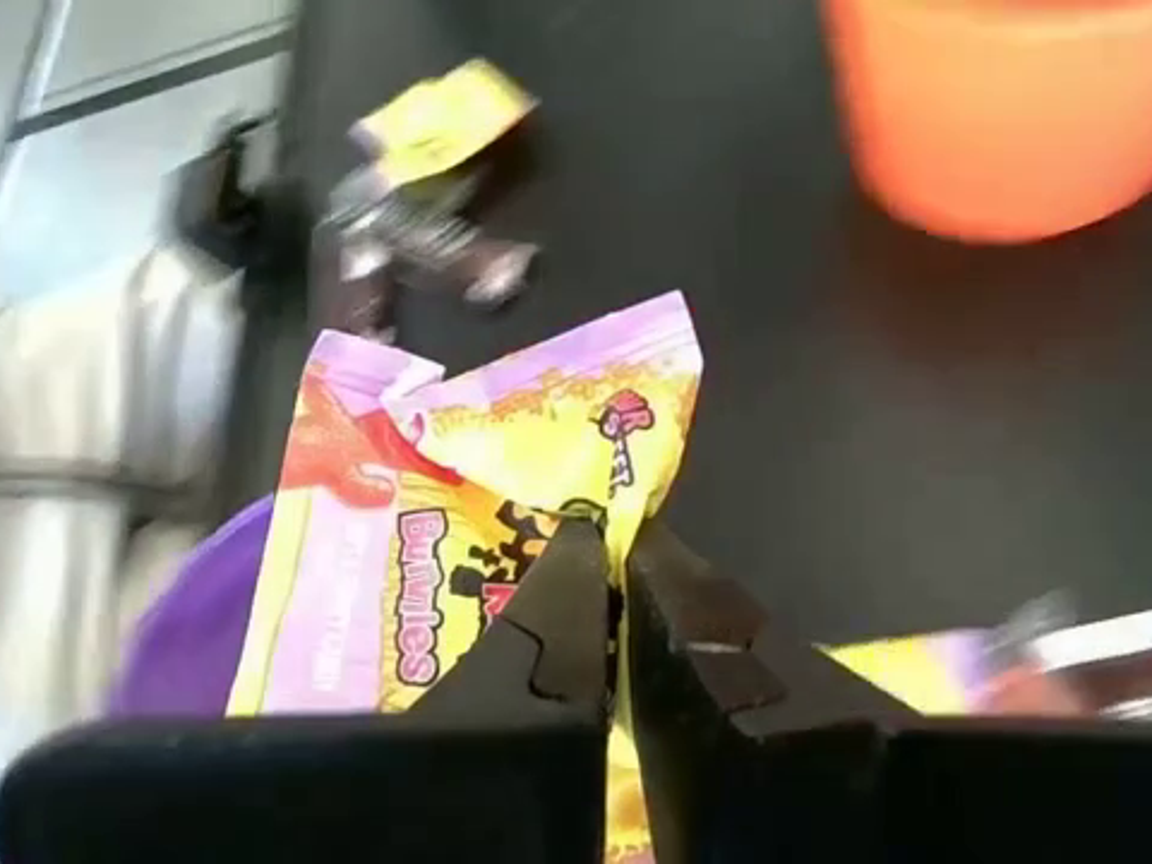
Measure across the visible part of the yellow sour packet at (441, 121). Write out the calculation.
Actual span: about 8.3 cm
Endpoints: (372, 166), (507, 79)
Apparent span = sqrt((507 - 372)^2 + (166 - 79)^2) = 161 px
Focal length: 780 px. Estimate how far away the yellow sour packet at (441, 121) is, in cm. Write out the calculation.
Depth = focal length * actual span / apparent span = 780 * 8.3 / 161 = 40.2 cm
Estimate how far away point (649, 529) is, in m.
0.10
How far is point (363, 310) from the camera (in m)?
0.36
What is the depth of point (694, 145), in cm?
34.6
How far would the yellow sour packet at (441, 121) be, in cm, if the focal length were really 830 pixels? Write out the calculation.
Depth = focal length * actual span / apparent span = 830 * 8.3 / 161 = 42.8 cm
